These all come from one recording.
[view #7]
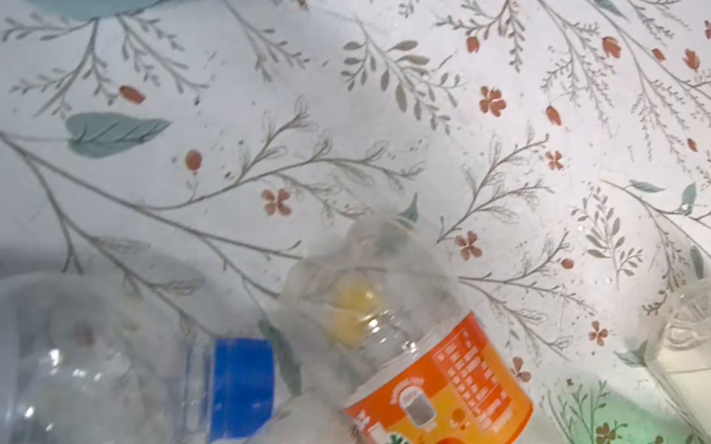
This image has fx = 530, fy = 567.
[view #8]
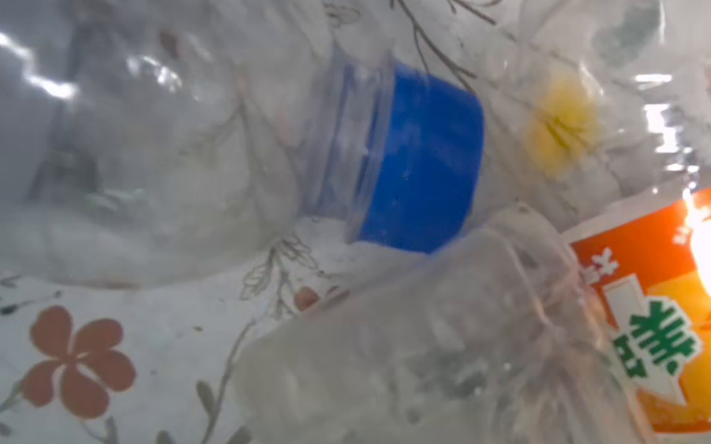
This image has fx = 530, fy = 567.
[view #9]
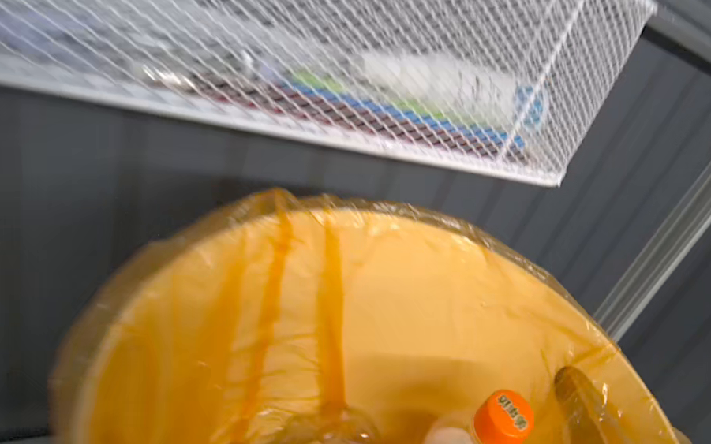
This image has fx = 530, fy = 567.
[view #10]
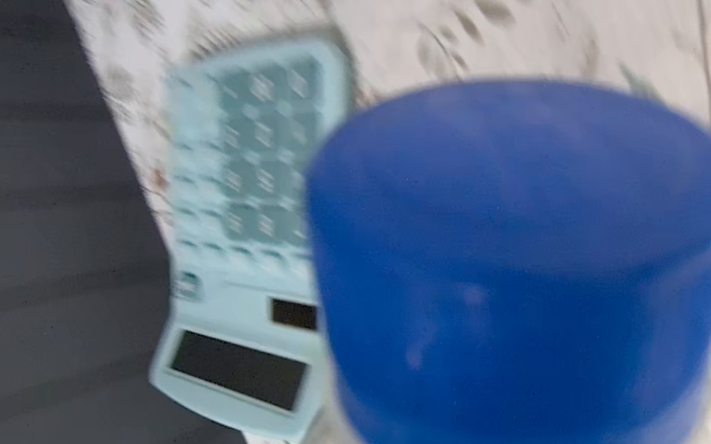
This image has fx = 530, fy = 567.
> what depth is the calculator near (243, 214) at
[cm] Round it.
25
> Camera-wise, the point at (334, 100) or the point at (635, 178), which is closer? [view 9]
point at (334, 100)
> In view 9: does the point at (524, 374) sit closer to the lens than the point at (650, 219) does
yes
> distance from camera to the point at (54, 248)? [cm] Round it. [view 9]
40
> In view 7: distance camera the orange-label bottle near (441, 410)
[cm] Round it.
17
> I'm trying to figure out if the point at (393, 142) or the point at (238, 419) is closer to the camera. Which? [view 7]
point at (238, 419)
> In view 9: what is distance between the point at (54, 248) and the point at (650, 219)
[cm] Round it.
59
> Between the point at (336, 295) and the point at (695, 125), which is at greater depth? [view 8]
point at (336, 295)
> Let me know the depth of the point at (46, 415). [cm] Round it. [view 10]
35
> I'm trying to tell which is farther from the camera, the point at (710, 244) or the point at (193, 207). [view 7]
point at (710, 244)
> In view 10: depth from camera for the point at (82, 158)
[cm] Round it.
43
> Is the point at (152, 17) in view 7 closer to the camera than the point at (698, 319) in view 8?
no
